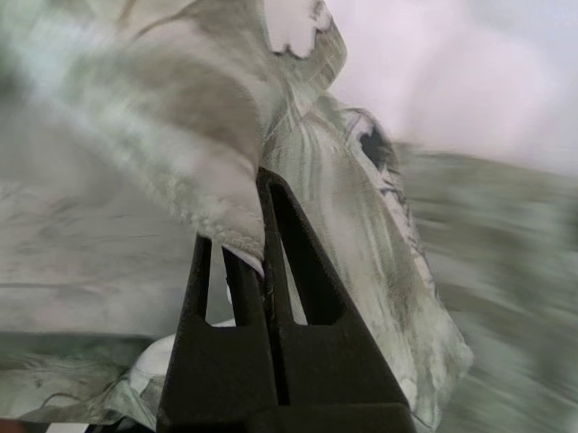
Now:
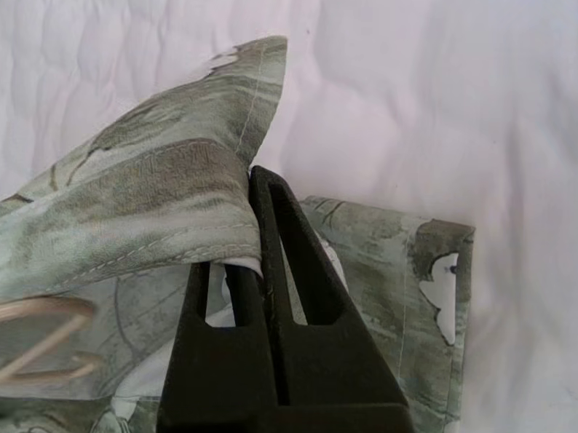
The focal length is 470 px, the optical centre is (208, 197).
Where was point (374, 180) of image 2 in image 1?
[525, 136]
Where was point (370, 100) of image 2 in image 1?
[532, 43]
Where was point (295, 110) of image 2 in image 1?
[427, 54]
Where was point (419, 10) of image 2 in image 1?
out of view
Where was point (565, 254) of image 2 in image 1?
out of view
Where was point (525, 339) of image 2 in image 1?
out of view
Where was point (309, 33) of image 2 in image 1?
out of view
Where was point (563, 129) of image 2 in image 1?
out of view
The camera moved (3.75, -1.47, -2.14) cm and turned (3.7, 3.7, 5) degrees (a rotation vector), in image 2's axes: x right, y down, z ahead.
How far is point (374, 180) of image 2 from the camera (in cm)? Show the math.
Same point in image 1: (525, 136)
Lens distortion: small
Without the rotation = (525, 136) rotated by (-3.7, -3.7, -5) degrees = (476, 144)
Shift in x = 476 - 374 = 102 px
Pixels from centre = 476 - 208 = 268 px
Depth = (focal length × move right - pixels from centre × move ahead) / shift = (470 × 3.75 - 268 × (-2.14)) / 102 = (1762.5 - (-573.52)) / 102 = 2336.02 / 102 = 22.9 cm
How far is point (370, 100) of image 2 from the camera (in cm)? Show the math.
Same point in image 1: (532, 43)
Lens distortion: too large to triangulate
Depth by eye ≈ 22.1 cm
